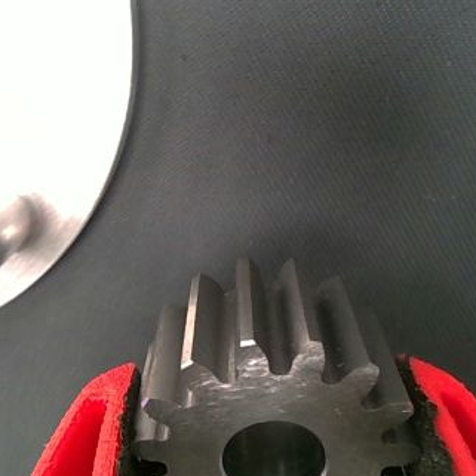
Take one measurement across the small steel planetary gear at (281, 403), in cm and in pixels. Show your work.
True size ≈ 3.8 cm
Edge pixels: (136, 422), (404, 388)
Apparent size = √((404 − 136)² + (422 − 388)²) = 270 px
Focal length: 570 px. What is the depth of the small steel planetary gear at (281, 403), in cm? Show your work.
Depth = focal length × true size / apparent size = 570 × 3.8 / 270 = 8.0 cm
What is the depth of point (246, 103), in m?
0.112
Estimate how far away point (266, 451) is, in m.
0.089
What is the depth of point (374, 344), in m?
0.086
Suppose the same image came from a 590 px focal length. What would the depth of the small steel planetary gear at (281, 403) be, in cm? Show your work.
Depth = focal length × true size / apparent size = 590 × 3.8 / 270 = 8.3 cm
